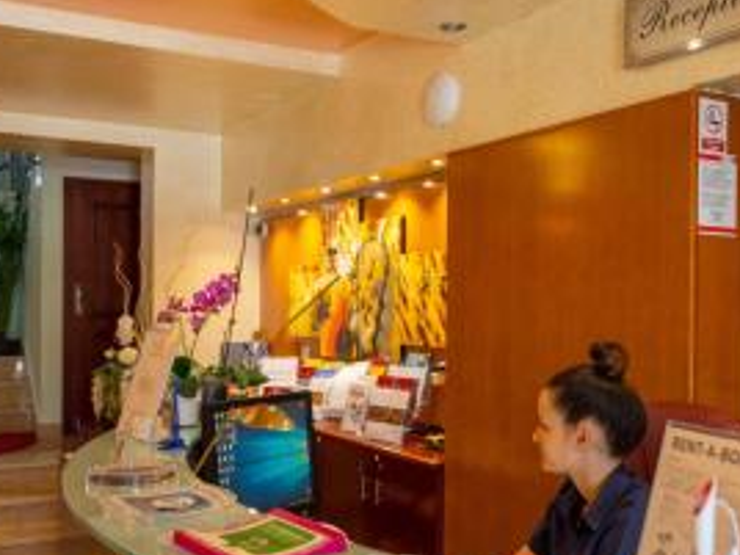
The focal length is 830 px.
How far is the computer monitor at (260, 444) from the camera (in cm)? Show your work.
Opposite edges: (191, 458), (313, 458)
True size ≈ 30.1 cm
Size in the image = 313 − 191 = 122 px
Depth = focal length × true size ÷ size in the image = 830 × 30.1 ÷ 122 = 204.8 cm
